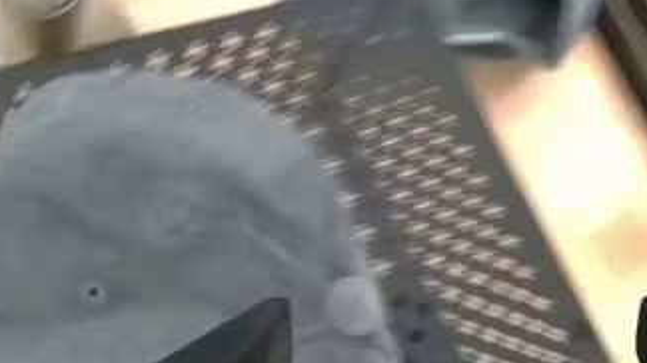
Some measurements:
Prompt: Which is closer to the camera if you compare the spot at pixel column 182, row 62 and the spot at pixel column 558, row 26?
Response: the spot at pixel column 182, row 62

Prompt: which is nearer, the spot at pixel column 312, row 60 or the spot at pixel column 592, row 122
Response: the spot at pixel column 312, row 60

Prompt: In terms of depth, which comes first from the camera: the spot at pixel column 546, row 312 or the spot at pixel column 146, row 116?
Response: the spot at pixel column 146, row 116

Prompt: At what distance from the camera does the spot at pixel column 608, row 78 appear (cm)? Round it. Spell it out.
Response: fifty-four centimetres

